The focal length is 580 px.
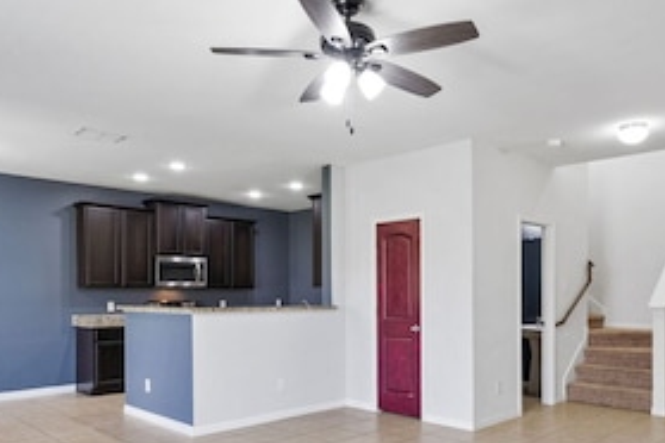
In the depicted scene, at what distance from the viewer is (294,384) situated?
576 cm

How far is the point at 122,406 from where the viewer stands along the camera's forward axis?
6.37 m

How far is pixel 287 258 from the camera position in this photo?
10.0 meters

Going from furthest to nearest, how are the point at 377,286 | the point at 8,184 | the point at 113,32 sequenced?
the point at 8,184 > the point at 377,286 > the point at 113,32

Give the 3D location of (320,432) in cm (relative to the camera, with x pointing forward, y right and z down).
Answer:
(500, -9, 190)

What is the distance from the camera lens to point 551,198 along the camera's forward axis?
645cm

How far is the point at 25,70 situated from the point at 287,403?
11.7 ft

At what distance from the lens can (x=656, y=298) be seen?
19.0 feet

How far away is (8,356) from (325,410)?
3864mm

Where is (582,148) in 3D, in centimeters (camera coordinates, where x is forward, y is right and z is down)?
(559, 242, -66)

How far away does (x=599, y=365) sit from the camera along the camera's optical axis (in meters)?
6.42

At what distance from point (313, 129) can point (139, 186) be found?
12.5ft

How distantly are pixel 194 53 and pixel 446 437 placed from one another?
3.51m

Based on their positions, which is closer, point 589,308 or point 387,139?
point 387,139

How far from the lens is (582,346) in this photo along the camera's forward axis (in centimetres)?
685

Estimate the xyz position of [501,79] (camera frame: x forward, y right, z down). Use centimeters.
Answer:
(385, 111, -88)

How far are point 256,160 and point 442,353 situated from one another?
2.80m

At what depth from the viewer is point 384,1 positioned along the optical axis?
2.87 m

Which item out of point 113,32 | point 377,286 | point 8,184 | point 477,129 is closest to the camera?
point 113,32

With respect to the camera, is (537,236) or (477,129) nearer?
(477,129)

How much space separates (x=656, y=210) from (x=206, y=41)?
6445mm

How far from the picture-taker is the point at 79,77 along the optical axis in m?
4.00
